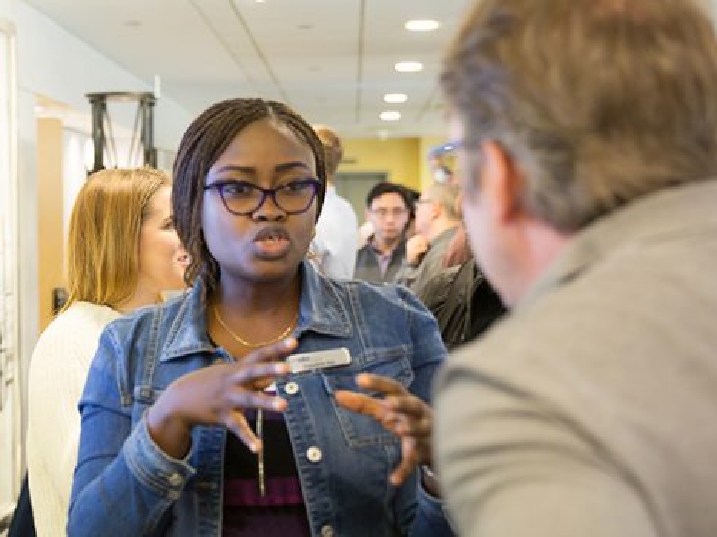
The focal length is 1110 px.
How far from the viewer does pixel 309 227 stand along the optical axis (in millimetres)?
1716

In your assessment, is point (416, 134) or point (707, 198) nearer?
point (707, 198)

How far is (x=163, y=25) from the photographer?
803 centimetres

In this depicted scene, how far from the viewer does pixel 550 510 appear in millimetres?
722

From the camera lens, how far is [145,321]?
1.70 m

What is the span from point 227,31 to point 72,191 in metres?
2.05

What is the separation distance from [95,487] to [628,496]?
0.99 metres

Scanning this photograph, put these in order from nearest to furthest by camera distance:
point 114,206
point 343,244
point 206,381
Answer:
point 206,381 < point 114,206 < point 343,244

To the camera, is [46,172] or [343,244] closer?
[343,244]

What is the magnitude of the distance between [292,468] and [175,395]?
10.4 inches

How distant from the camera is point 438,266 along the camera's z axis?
4036mm

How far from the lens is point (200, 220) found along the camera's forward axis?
1.75 m

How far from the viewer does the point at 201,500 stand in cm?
154

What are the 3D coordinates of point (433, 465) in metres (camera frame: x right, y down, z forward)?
(0.09, 0.24, 1.36)

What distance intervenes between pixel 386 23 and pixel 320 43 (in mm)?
1075

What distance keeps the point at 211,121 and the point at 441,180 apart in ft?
7.86

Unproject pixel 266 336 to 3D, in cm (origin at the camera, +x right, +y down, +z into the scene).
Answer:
(-14, 11, 172)

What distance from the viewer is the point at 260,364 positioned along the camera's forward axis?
1.28 metres

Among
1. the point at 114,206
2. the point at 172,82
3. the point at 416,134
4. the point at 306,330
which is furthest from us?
the point at 416,134

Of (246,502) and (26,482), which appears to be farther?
(26,482)

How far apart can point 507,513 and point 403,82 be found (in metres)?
11.4

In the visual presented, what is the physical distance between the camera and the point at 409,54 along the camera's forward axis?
9834 mm

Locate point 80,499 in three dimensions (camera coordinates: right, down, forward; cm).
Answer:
(-39, 32, 157)
